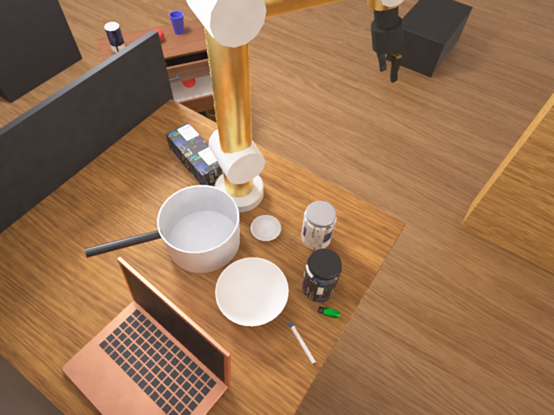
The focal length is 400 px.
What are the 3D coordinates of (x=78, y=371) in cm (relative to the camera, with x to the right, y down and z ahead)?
(-43.5, 36.1, 88.7)

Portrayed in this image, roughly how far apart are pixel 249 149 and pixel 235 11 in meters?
0.366

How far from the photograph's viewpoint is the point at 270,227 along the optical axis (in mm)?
1122

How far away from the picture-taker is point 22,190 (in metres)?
1.082

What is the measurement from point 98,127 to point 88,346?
627mm

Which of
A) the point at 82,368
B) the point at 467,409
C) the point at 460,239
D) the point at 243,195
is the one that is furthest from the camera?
the point at 460,239

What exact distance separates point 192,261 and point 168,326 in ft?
0.533

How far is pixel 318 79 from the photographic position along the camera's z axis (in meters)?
2.649

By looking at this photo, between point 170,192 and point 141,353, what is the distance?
18.14 inches

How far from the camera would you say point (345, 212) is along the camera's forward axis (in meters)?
1.162

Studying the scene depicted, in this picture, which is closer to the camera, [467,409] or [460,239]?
[467,409]

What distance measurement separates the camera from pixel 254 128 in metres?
2.373

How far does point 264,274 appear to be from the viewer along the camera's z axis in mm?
1025

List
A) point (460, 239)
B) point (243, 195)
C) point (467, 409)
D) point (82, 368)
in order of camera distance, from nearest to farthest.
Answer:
1. point (82, 368)
2. point (243, 195)
3. point (467, 409)
4. point (460, 239)

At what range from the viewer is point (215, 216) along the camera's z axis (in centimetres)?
113.6

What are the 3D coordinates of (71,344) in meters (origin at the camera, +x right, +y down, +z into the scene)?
(-0.472, 0.316, 0.930)

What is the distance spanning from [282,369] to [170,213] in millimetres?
481

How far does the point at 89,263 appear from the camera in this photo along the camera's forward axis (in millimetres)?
1047

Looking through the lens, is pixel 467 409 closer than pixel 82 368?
No

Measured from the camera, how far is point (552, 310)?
5.880 ft

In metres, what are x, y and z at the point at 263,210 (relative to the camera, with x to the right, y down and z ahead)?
(-0.039, 0.009, 1.157)

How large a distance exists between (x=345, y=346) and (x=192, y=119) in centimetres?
108.9
